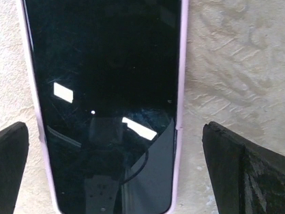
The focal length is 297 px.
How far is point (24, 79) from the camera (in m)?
0.157
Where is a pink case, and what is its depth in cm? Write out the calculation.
Pixel: (107, 81)
Edges: (32, 89), (184, 83)
Apparent size = √((184 − 32)² + (89 − 83)²) = 152 px
Real size ≈ 7.4 cm
Distance from the camera = focal length × real size / apparent size = 297 × 7.4 / 152 = 14.5 cm
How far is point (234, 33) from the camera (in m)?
0.146
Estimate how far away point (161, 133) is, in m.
0.157
